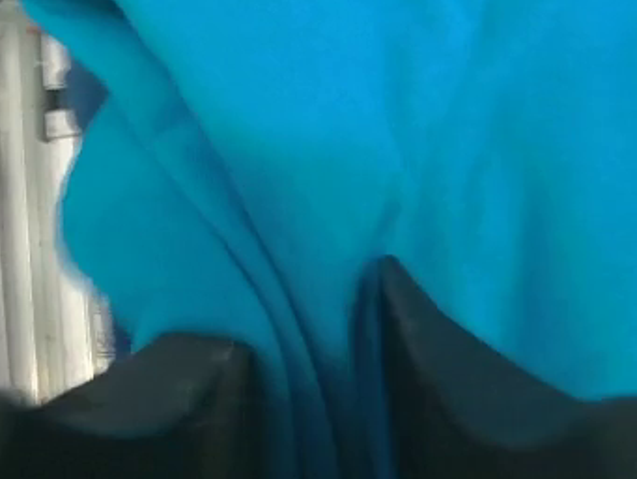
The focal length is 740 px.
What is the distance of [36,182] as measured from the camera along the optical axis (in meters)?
0.274

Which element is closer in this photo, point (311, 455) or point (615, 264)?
point (311, 455)

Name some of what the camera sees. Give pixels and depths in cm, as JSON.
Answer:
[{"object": "teal cloth", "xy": [312, 343], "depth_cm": 12.2}]

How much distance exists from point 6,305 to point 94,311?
38 millimetres

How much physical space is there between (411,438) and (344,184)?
0.062 m

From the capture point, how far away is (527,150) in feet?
0.564

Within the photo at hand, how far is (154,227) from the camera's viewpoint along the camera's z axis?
132mm

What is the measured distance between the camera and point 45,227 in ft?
0.887

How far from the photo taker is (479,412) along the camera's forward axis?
0.072m

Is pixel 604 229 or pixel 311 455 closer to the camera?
pixel 311 455

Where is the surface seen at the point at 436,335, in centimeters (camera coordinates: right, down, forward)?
(1.6, 1.3, 9.9)

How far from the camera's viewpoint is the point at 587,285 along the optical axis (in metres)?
0.163

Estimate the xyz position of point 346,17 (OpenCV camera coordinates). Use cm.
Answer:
(0.7, -5.2, 16.7)

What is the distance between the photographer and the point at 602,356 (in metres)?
0.159

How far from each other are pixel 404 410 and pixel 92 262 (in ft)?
0.213

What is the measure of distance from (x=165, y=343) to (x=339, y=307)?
0.122 ft

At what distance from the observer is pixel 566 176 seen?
0.556 ft

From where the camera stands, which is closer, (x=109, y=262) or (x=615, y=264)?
(x=109, y=262)
